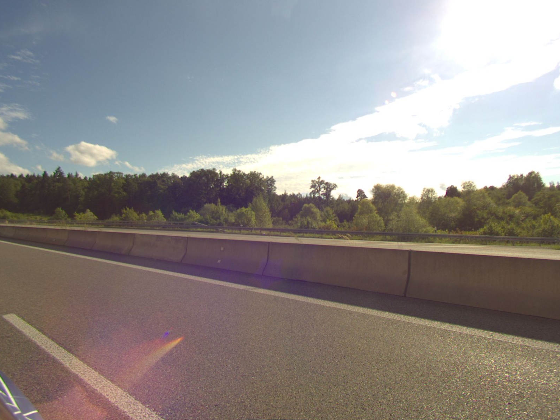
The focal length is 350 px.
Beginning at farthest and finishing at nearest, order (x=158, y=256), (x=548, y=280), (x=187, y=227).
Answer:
(x=187, y=227), (x=158, y=256), (x=548, y=280)

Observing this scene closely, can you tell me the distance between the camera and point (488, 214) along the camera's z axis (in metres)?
44.0

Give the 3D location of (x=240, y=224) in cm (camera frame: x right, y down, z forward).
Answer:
(-491, 183, 4385)

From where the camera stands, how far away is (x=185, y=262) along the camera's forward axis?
10.6m

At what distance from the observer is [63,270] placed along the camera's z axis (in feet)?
30.9

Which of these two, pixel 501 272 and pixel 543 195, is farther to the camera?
pixel 543 195

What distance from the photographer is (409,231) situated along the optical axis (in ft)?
107

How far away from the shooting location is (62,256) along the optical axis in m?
13.1

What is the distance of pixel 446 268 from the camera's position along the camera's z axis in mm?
5899

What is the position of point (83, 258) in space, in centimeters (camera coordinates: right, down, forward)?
(-686, 166, 1220)

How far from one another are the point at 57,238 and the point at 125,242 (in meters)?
7.90

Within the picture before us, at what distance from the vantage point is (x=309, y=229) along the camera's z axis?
37743 millimetres

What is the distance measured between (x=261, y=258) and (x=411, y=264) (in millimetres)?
3717

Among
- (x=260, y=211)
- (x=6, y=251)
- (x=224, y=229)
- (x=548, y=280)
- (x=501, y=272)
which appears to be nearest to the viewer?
(x=548, y=280)

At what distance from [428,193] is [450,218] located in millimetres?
20806

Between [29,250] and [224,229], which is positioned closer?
[29,250]

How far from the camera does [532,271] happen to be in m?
5.15

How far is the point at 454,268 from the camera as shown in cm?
582

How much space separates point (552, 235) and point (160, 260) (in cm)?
3415

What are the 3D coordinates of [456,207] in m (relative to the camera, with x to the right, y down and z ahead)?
(29.36, -0.51, 58.29)

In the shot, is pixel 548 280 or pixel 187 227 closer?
pixel 548 280

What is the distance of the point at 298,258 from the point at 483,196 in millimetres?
54998

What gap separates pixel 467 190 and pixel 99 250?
161 ft
